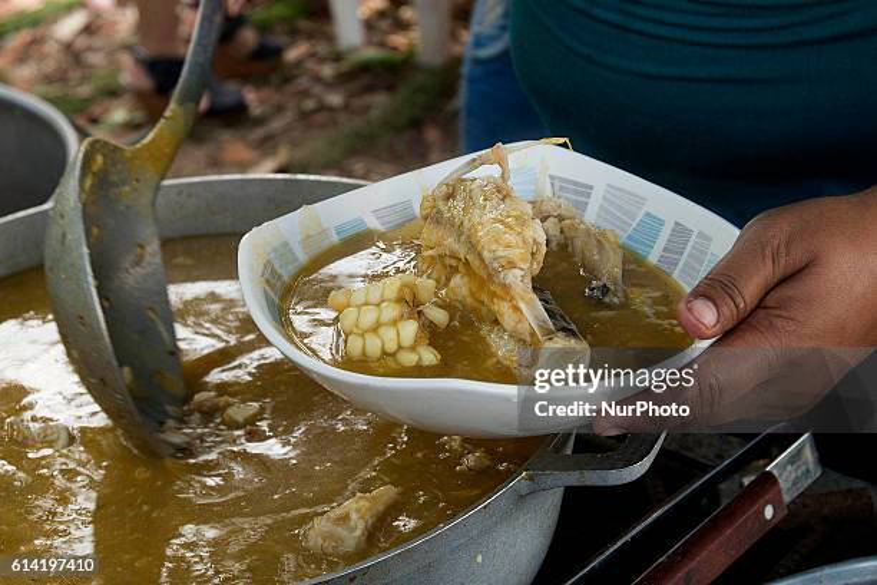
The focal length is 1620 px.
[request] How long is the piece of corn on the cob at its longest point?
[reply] 5.0 centimetres
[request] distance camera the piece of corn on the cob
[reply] 67.3 centimetres
